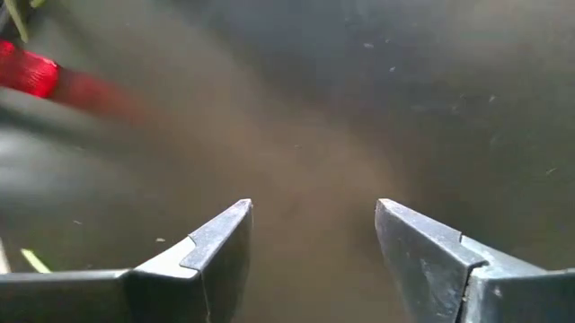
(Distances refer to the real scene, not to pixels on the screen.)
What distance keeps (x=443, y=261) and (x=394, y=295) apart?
13.2 cm

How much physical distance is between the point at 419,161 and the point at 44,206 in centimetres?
40.5

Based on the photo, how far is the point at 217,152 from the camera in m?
0.250

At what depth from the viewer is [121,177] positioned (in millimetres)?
293

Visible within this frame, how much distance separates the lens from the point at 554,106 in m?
0.163

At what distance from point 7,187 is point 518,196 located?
1.776ft

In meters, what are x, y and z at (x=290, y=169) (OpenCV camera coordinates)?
(-0.002, 0.005, 0.222)

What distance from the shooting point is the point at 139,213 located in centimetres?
27.6

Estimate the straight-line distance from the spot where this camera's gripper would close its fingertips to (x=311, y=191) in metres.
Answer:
0.103

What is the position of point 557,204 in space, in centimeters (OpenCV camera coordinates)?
(14.3, 2.3, 15.7)

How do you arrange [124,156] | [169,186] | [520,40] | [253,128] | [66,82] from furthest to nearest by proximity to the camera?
1. [66,82]
2. [124,156]
3. [169,186]
4. [253,128]
5. [520,40]

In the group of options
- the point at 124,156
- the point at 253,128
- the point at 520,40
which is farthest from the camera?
the point at 124,156

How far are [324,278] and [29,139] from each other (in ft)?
1.357

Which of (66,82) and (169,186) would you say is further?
(66,82)

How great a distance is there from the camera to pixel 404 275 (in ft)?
0.279

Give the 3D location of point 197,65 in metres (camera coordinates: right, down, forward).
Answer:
(-0.090, -0.092, 0.274)

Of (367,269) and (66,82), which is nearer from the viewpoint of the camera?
(367,269)

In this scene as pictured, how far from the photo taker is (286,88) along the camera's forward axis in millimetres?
233

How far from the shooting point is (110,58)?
1.079 ft

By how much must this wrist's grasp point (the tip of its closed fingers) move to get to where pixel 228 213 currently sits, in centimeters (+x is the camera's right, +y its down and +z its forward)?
(-3.0, -0.3, -2.0)

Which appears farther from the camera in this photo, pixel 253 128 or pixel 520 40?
pixel 253 128

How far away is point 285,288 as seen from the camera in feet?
0.687

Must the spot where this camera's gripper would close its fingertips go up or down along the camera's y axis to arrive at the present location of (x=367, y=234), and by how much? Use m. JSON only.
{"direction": "down", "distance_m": 0.030}

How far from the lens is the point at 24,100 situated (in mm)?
390

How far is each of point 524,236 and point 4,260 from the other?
52.4cm

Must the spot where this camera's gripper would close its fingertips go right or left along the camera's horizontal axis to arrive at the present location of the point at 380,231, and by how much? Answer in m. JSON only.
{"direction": "right", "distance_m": 0.020}

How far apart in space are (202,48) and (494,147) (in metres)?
0.250
